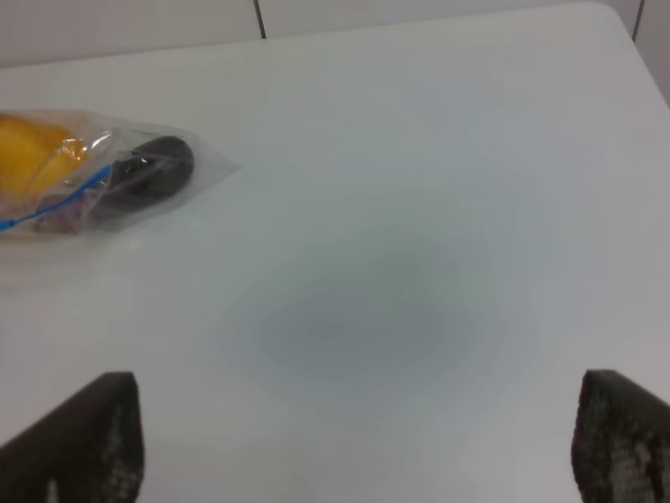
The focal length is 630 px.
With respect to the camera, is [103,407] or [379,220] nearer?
[103,407]

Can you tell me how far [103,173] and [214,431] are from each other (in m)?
0.228

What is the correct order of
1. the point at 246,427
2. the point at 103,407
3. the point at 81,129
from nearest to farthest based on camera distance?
the point at 103,407 → the point at 246,427 → the point at 81,129

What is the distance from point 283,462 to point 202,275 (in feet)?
0.535

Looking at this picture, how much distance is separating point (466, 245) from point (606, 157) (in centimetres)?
14.6

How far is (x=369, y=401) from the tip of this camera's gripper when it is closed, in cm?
28.6

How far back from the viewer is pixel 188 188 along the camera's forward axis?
541 millimetres

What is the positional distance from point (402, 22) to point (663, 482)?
2.106ft

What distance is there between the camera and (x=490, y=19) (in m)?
0.658

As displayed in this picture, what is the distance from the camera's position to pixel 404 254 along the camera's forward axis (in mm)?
472

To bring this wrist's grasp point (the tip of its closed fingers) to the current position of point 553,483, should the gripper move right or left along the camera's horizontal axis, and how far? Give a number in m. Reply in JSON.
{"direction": "right", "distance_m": 0.118}

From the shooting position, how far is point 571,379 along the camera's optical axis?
394 mm

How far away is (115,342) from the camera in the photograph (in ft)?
1.467

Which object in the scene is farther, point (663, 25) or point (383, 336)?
point (663, 25)

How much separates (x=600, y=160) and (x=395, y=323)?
22.5 centimetres

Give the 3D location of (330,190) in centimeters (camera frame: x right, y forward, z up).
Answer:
(-0.2, 52.3, 5.4)

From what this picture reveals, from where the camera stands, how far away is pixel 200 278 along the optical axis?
47.7 cm

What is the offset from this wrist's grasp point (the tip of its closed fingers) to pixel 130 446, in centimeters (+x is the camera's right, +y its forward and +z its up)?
(-4.3, 0.2, -0.6)

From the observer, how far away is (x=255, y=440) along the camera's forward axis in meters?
0.390

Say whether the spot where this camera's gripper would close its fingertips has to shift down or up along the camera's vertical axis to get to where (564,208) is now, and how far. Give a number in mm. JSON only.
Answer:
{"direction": "up", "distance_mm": 67}

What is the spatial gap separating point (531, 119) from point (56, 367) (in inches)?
16.79

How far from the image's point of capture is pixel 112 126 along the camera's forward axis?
1.835 feet

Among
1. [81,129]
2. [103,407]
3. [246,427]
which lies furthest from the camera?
[81,129]

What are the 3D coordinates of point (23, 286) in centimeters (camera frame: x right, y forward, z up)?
(-23.7, 48.9, -2.4)

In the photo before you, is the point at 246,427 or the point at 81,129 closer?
the point at 246,427

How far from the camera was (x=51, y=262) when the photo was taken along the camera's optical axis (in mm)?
503

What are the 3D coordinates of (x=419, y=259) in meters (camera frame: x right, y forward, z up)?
(0.064, 0.467, -0.003)
